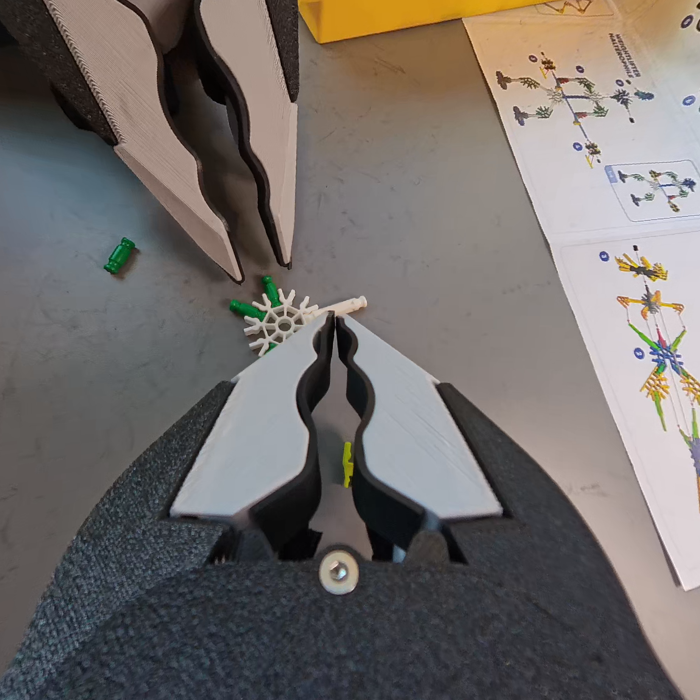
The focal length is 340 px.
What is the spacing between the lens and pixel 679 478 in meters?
0.18

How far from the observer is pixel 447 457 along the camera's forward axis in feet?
0.25

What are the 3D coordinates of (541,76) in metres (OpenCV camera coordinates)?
(0.137, -0.196, 0.253)

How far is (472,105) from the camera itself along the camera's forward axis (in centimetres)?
23.4

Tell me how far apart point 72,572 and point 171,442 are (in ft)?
0.09

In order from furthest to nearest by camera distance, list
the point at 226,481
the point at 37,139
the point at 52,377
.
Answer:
1. the point at 37,139
2. the point at 52,377
3. the point at 226,481

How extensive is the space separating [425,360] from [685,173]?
248 mm

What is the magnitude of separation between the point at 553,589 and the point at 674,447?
196mm

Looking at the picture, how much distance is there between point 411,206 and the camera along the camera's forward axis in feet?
0.66

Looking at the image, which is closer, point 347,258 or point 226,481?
point 226,481

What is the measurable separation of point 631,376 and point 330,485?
0.584ft

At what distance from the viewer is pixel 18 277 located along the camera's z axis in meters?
0.15

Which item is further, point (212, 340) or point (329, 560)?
point (212, 340)

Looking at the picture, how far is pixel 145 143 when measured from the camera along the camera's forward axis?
0.12 meters

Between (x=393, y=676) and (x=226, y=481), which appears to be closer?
(x=393, y=676)

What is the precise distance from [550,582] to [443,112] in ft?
0.85

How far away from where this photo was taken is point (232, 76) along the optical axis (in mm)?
126

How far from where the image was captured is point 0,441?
133mm

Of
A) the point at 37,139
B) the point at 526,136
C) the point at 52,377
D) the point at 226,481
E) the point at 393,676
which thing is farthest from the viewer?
the point at 526,136

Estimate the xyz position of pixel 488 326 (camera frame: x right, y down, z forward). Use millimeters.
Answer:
(75, -13, 189)

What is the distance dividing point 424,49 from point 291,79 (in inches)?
6.43

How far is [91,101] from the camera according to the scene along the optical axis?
11.0 cm

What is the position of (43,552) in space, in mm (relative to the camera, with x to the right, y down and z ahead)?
(-117, 77, 126)
